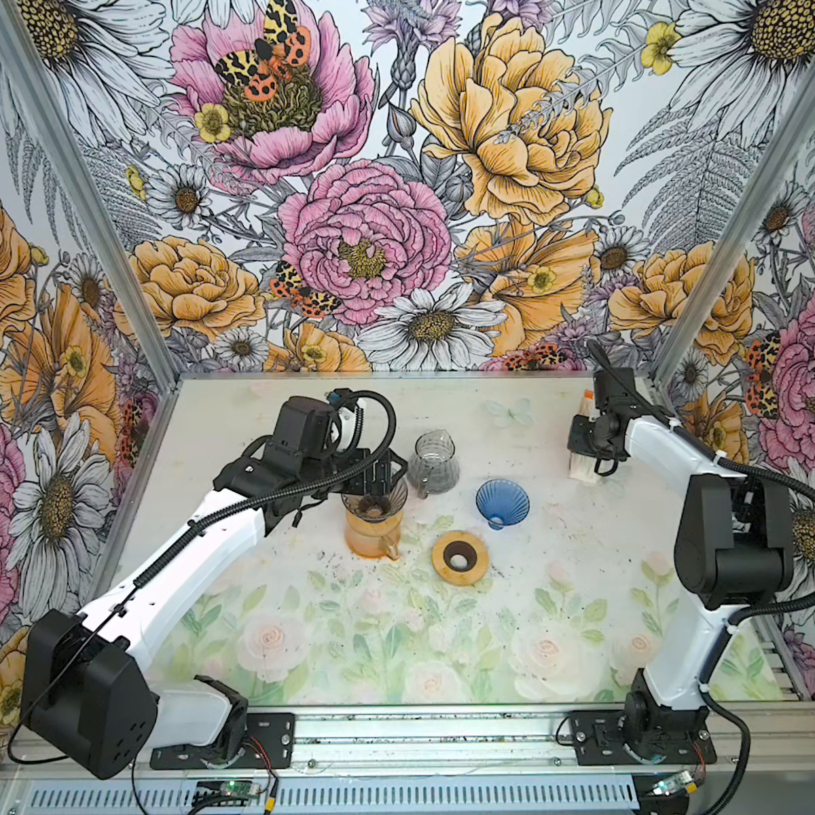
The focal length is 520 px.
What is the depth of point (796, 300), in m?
0.868
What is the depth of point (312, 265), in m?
1.057
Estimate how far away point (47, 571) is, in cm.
83.8
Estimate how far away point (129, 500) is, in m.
1.080
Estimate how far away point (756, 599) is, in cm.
54.2
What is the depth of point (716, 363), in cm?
107.9
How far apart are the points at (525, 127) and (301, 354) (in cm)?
66.8
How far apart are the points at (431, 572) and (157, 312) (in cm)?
80.7
